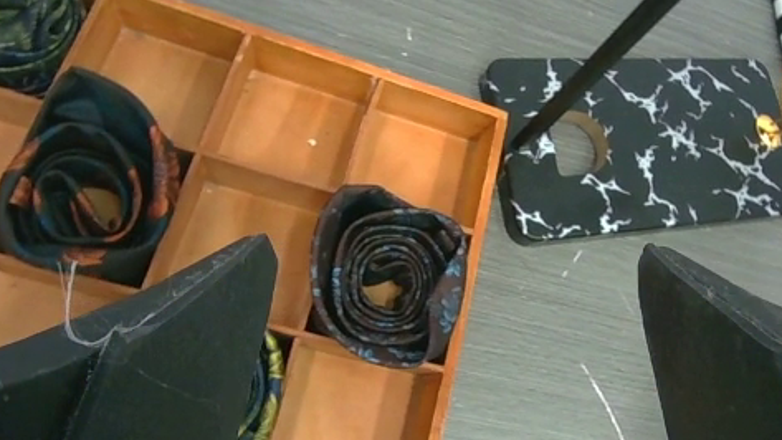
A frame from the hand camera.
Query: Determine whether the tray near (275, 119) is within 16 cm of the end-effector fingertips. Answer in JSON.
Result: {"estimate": false}
